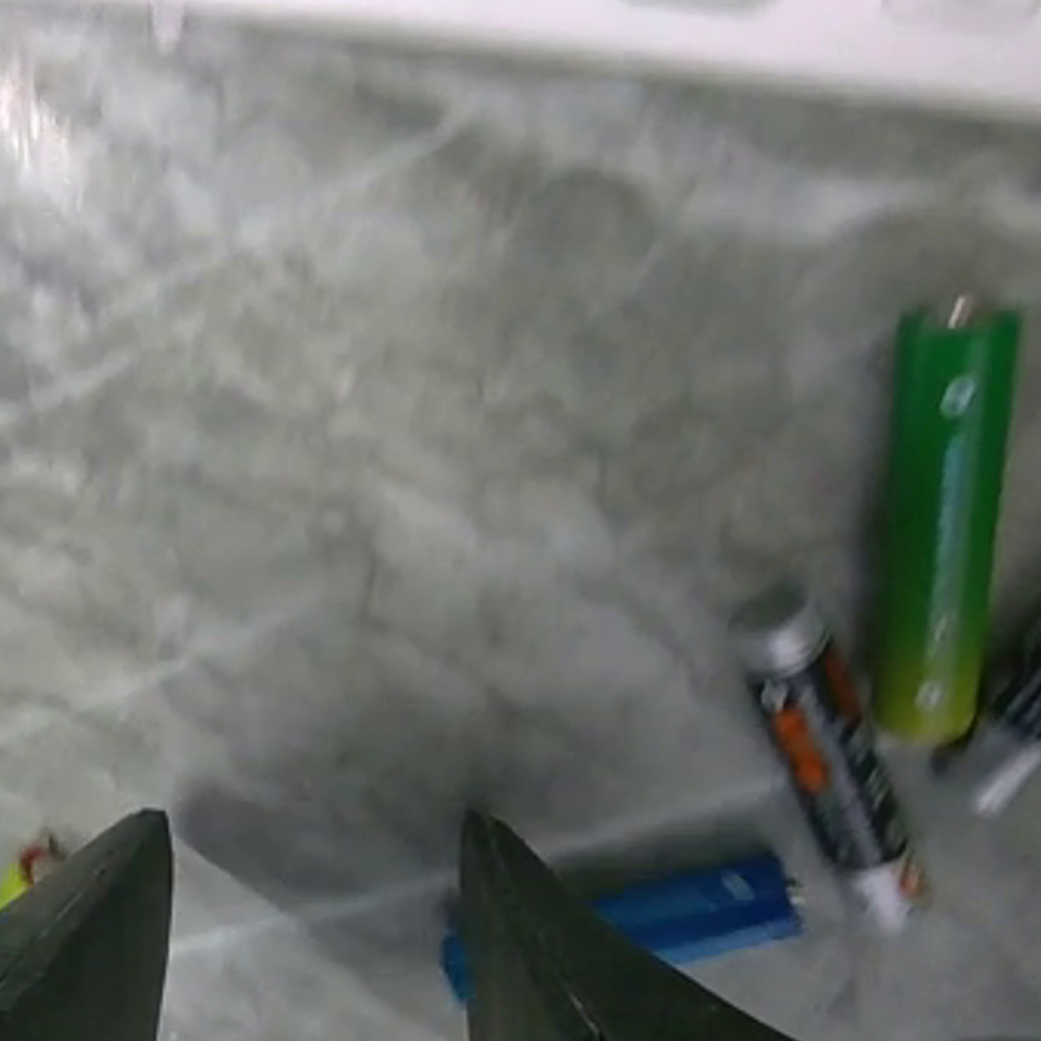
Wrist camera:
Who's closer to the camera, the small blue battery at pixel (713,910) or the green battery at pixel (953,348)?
green battery
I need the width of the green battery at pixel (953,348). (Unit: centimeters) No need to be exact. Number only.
1
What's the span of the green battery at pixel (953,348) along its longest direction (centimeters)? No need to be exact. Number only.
4
